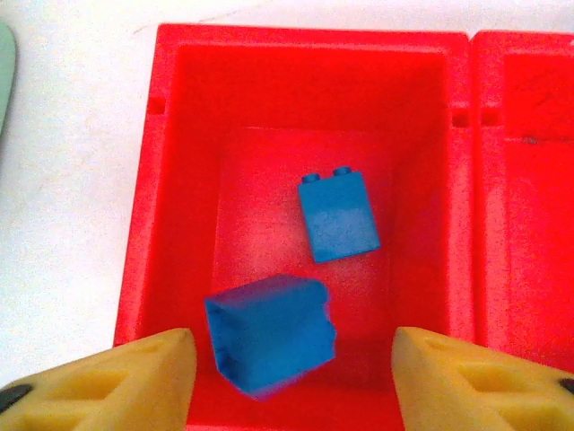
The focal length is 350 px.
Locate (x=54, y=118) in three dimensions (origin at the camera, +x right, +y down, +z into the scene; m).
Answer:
(-0.146, -0.061, 0.218)

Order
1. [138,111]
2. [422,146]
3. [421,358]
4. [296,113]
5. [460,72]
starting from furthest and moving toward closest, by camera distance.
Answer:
[138,111], [296,113], [422,146], [460,72], [421,358]

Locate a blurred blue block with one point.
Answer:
(269, 334)

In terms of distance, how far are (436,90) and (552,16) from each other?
0.15 meters

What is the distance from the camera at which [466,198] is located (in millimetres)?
120

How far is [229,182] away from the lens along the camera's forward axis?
202mm

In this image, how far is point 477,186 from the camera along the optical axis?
0.12m

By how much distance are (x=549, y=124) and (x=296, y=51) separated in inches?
5.39

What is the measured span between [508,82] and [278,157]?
115 mm

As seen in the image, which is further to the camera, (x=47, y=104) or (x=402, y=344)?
(x=47, y=104)

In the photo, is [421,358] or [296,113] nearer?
[421,358]

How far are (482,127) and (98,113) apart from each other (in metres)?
0.21

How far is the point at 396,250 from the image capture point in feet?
0.59

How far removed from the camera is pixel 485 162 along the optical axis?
0.397ft

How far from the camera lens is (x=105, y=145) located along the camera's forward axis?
0.21 metres

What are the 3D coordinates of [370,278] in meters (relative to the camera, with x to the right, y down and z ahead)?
(0.045, 0.034, 0.190)

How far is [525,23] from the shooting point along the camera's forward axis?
21.1 cm

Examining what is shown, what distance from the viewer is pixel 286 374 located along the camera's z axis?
0.13m
